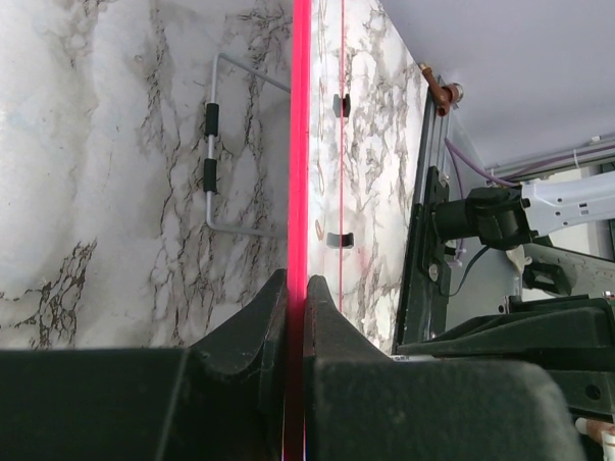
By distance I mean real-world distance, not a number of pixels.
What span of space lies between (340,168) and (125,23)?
0.866 feet

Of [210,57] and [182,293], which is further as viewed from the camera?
[210,57]

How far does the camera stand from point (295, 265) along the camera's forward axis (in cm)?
12.2

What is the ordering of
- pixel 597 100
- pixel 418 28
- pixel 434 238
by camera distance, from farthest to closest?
pixel 597 100 > pixel 418 28 > pixel 434 238

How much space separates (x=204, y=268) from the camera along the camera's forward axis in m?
0.314

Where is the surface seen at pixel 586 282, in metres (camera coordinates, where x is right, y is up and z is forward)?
(0.781, -0.144, 1.092)

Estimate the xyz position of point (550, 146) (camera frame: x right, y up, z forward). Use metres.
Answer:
(0.533, 0.185, 0.865)

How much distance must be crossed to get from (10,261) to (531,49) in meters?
0.789

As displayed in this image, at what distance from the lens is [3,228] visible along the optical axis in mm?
219

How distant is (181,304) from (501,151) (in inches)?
33.40

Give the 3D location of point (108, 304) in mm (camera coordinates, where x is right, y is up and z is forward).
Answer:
(-127, -47, 255)

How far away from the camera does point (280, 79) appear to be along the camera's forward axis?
419 mm

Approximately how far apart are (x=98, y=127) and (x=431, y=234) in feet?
1.622

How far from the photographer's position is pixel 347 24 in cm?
54.3

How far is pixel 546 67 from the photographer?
0.704m

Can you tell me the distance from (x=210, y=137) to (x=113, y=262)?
13.0 cm

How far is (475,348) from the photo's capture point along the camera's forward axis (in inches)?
10.01

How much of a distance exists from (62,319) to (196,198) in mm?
127

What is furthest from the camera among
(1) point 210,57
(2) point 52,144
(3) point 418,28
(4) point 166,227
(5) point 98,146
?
(3) point 418,28

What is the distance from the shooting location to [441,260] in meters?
0.642

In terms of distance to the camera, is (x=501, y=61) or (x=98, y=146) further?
(x=501, y=61)

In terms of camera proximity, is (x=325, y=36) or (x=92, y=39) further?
(x=325, y=36)

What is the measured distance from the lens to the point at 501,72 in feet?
2.397
